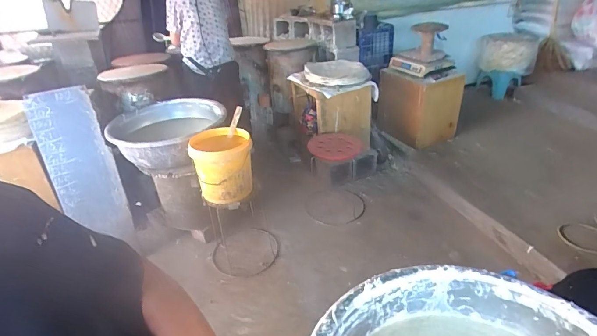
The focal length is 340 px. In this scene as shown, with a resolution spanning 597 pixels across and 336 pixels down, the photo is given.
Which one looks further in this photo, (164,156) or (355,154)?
(355,154)

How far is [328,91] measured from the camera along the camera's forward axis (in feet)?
6.526

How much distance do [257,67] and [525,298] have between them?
2.240 m

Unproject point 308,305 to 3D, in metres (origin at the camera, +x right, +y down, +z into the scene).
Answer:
(0.046, 0.610, 1.517)

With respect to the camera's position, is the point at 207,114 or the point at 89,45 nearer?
the point at 207,114

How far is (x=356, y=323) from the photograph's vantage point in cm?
66.4

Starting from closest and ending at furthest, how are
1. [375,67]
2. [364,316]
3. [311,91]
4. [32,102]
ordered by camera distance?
1. [364,316]
2. [32,102]
3. [311,91]
4. [375,67]

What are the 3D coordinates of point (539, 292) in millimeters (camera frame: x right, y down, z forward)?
(460, 238, 652)

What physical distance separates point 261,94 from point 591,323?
2.406m

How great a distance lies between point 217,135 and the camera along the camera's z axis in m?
1.551

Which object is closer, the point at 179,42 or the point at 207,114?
the point at 207,114

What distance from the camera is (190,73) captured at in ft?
8.128

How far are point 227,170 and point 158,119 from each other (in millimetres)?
735

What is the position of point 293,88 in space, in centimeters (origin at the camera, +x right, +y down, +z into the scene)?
(-3.4, -53.7, 231.9)

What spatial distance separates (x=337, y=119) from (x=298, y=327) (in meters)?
1.253

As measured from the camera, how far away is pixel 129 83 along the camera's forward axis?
180.2cm

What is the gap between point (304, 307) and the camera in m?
1.508

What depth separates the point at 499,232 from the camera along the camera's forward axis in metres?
1.833

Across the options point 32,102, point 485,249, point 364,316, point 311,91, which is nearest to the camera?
point 364,316

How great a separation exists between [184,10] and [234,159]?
115.6 centimetres

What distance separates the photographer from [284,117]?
2.677 metres

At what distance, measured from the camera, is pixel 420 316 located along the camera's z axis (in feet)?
2.401

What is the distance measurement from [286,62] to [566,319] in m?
1.978
